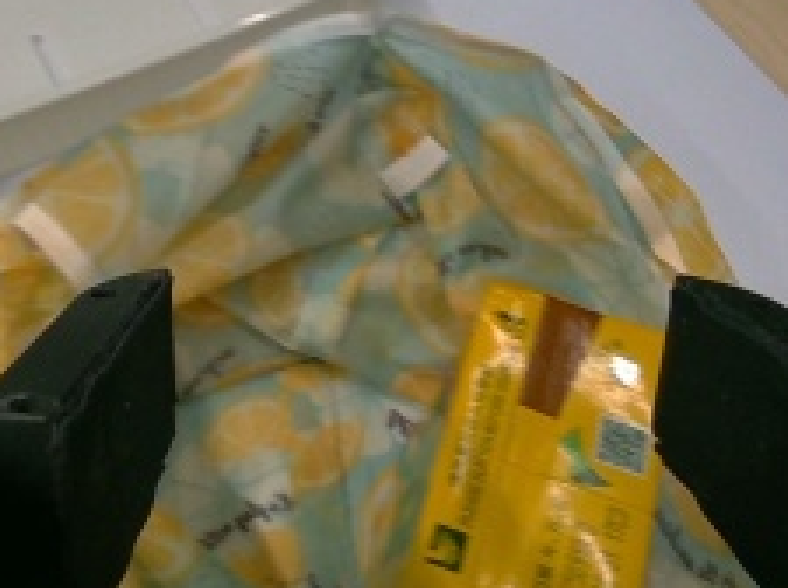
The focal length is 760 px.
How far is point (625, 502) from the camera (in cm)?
13.6
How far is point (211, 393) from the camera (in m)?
0.244
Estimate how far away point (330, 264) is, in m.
0.243
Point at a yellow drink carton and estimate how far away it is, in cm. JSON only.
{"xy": [516, 575], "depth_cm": 13.0}
